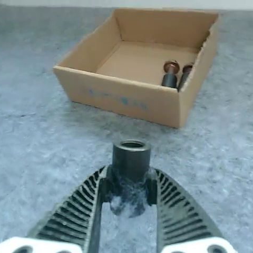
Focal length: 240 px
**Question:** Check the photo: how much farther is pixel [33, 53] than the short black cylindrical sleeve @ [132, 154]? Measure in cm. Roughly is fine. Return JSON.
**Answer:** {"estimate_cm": 31}

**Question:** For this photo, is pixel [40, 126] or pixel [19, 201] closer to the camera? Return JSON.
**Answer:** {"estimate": "pixel [19, 201]"}

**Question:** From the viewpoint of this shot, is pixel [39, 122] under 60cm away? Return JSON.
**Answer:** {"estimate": true}

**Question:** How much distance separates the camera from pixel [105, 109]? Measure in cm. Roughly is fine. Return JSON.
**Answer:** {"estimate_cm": 28}

